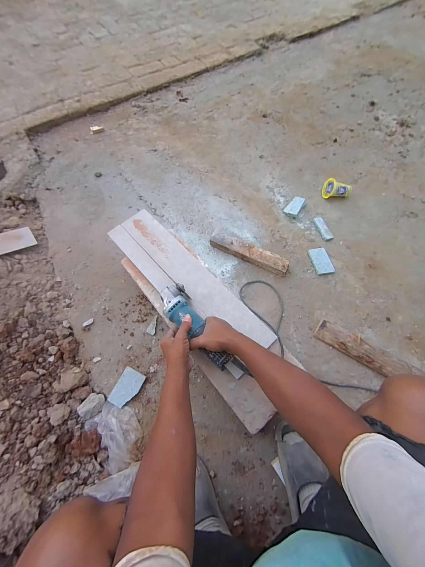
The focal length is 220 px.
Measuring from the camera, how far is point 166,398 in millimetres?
390

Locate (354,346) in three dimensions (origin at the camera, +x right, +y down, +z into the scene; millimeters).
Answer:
(397, 177, 616)

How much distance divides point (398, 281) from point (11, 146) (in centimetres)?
175.2

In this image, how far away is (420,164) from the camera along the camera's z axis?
96.9cm

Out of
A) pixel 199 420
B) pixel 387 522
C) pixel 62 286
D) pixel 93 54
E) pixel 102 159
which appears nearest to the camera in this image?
pixel 387 522

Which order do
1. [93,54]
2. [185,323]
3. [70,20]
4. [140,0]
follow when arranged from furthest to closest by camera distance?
[140,0] > [70,20] > [93,54] > [185,323]

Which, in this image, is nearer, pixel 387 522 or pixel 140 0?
pixel 387 522

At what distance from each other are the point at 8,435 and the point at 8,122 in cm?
141.6

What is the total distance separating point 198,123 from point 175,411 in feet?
4.326

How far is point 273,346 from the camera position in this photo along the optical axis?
569 millimetres

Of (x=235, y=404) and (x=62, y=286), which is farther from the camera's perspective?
(x=62, y=286)

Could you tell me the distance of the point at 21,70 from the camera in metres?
1.296

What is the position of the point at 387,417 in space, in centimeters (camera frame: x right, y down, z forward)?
(23.5, 17.9, 29.6)

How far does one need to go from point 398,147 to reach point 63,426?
1691 mm

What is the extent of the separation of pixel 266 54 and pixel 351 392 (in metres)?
2.045

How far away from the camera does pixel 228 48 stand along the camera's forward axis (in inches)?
56.80

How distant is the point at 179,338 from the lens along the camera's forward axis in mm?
473

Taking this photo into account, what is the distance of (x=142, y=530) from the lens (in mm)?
248

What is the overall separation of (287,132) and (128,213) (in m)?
0.890

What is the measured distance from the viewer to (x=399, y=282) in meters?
0.718

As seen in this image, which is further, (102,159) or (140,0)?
(140,0)

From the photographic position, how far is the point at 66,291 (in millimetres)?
783

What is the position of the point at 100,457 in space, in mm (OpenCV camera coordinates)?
(-290, 451, 572)
